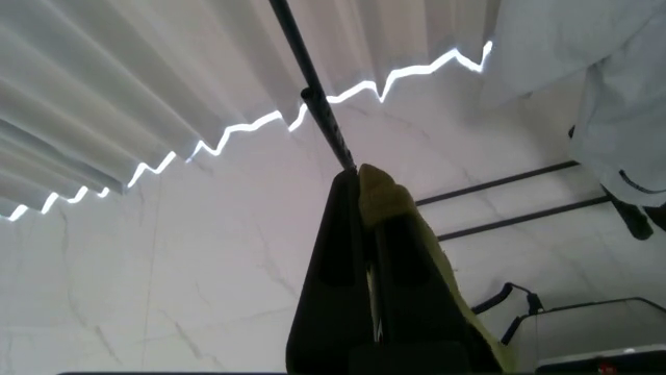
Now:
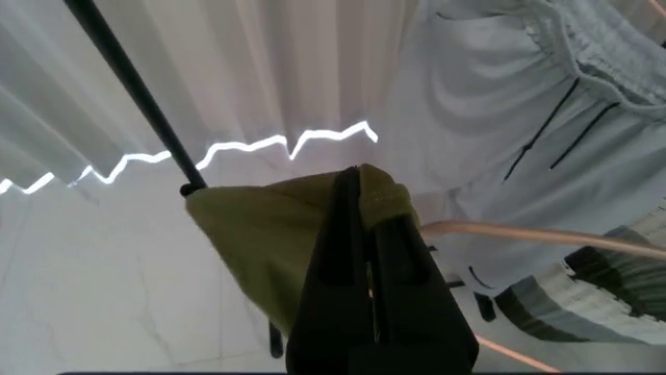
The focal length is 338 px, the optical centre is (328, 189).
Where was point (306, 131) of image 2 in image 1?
[393, 71]
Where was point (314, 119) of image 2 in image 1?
[401, 56]
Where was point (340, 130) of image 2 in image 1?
[429, 63]
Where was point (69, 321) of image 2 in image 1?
[208, 274]
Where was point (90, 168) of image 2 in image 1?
[201, 143]
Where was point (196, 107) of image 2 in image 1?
[284, 65]
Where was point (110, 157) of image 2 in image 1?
[216, 131]
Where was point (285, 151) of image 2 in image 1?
[375, 95]
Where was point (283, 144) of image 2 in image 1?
[372, 88]
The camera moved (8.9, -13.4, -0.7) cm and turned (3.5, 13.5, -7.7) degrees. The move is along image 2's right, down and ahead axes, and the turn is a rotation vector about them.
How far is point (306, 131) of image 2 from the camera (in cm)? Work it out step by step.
In image 1: (393, 71)
Lens distortion: small
Without the rotation = (393, 71) rotated by (-3.5, -13.5, 7.7) degrees = (326, 100)
Shift in y = 100 - 131 = -31 px
Pixels from centre = 100 - 189 = -89 px
Depth = (focal length * move down - pixels from centre * move ahead) / shift = (338 * (-13.4) - (-89) * (-0.7)) / (-31) = (-4529.2 - 62.3) / (-31) = -4591.5 / (-31) = 148.1 cm
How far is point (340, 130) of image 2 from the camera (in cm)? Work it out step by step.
In image 1: (429, 63)
Lens distortion: small
Without the rotation = (429, 63) rotated by (-3.5, -13.5, 7.7) degrees = (359, 100)
Shift in y = 100 - 130 = -30 px
Pixels from centre = 100 - 189 = -89 px
Depth = (focal length * move down - pixels from centre * move ahead) / shift = (338 * (-13.4) - (-89) * (-0.7)) / (-30) = (-4529.2 - 62.3) / (-30) = -4591.5 / (-30) = 153.1 cm
